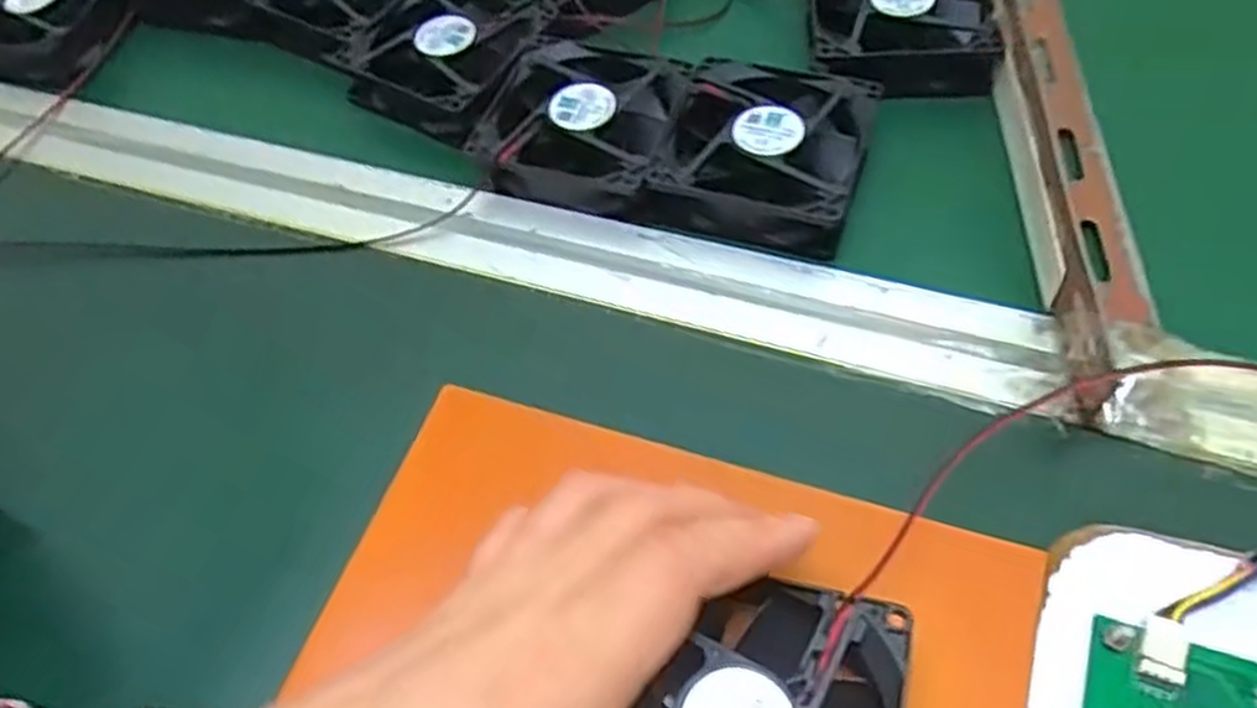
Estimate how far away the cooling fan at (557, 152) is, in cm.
39.3
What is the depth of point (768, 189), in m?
0.36
